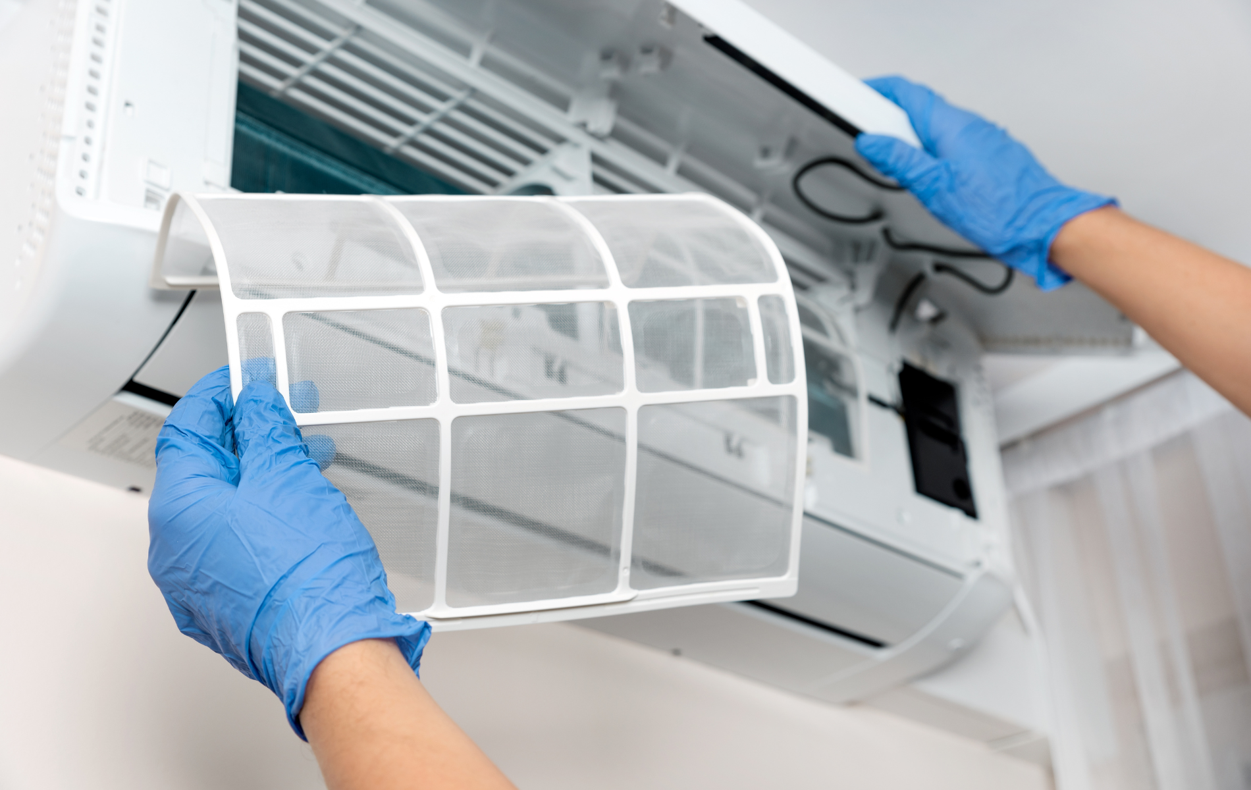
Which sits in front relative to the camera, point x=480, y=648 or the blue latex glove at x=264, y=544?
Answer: The blue latex glove at x=264, y=544.
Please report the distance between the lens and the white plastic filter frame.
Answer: 27.1 inches.
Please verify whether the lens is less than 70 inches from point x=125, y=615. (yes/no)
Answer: Yes.
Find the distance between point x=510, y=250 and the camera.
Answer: 28.3 inches.
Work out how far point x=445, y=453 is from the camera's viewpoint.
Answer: 26.7 inches.
